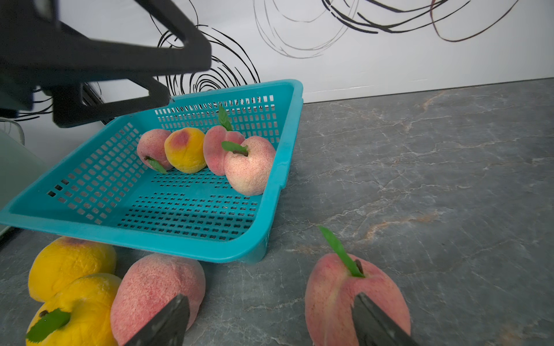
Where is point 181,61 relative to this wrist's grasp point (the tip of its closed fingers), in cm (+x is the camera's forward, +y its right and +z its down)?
(0.2, -4.5, -10.2)

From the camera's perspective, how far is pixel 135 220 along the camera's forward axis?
321mm

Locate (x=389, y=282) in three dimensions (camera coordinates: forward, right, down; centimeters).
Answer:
(14.2, 8.7, 7.6)

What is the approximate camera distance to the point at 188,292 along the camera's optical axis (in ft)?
0.580

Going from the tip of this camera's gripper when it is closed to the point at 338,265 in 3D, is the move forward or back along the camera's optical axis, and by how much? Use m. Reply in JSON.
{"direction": "forward", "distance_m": 0.054}

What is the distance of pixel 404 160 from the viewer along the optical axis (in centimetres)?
28.0

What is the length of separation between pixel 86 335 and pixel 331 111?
0.448 meters

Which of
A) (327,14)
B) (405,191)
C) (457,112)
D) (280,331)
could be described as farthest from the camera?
(327,14)

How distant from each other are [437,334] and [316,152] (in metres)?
0.241

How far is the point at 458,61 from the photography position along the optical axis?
368 millimetres

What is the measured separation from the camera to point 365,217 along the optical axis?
237 millimetres

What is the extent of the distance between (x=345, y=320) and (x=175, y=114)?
396 millimetres

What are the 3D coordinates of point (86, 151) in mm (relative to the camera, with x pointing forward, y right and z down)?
(315, -301, -32)

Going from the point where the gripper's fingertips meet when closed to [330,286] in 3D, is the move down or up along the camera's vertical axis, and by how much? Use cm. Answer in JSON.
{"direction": "down", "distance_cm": 2.7}

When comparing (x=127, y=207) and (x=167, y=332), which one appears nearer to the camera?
(x=167, y=332)

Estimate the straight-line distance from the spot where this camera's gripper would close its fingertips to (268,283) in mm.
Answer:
133

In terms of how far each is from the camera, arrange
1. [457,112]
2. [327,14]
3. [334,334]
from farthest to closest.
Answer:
[327,14], [457,112], [334,334]

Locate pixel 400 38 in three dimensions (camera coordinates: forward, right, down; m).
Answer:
(0.371, 0.248, -0.240)

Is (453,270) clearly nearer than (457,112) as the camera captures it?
Yes

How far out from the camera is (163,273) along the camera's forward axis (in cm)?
17.4

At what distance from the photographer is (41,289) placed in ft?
0.669

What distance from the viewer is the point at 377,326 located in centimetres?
7.1

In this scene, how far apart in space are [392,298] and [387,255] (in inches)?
3.29

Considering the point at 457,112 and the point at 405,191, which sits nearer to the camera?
the point at 405,191

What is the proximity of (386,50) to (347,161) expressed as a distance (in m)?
0.253

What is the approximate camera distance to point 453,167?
0.831ft

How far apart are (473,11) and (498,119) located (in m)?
0.183
